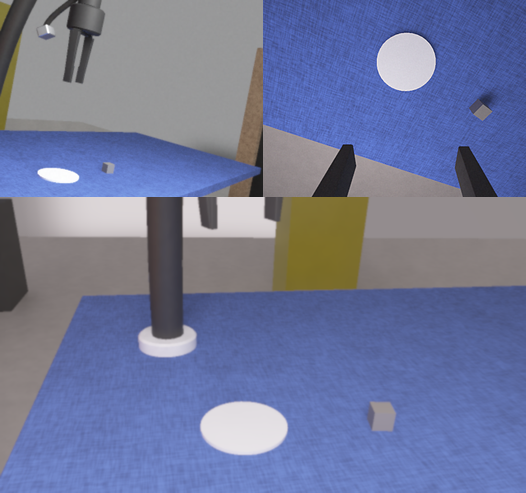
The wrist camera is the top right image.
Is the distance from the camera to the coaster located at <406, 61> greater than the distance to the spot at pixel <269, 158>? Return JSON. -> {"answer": false}
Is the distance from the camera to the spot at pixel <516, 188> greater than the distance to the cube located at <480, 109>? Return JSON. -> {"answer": true}
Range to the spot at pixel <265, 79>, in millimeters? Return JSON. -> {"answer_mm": 350}
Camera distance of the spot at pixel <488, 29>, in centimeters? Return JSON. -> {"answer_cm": 30.6}
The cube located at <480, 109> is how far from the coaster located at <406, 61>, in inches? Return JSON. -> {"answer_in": 6.2}
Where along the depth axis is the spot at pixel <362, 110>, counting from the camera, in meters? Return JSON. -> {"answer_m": 0.373}
